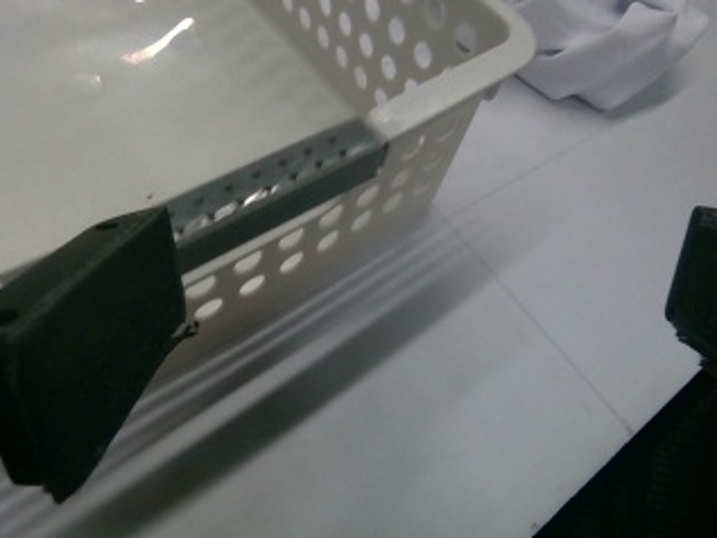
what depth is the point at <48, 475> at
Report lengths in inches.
2.4 in

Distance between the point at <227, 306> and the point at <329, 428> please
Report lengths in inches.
2.0 in

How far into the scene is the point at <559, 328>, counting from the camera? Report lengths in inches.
7.3 in

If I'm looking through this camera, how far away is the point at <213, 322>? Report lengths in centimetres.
15.8 cm

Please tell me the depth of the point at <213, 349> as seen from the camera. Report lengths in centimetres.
17.0 cm

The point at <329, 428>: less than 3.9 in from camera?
nope

